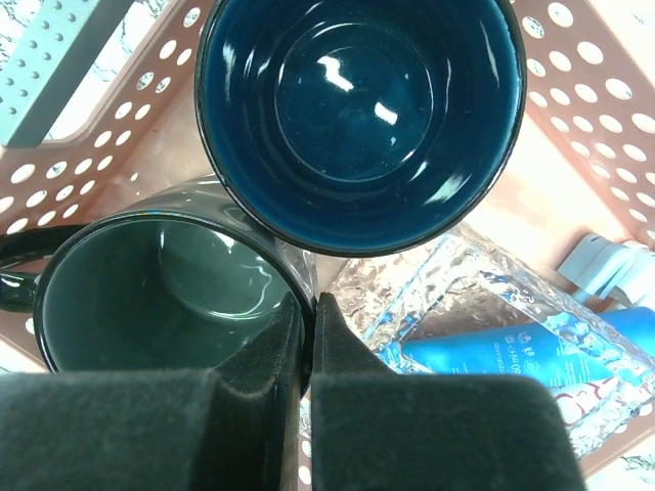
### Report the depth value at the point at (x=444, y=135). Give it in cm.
12.8 cm

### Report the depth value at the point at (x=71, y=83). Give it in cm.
11.6 cm

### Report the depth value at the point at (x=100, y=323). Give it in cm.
14.6 cm

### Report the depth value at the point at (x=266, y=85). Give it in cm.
12.9 cm

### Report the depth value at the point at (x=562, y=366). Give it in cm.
18.4 cm

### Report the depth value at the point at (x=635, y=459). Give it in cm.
26.1 cm

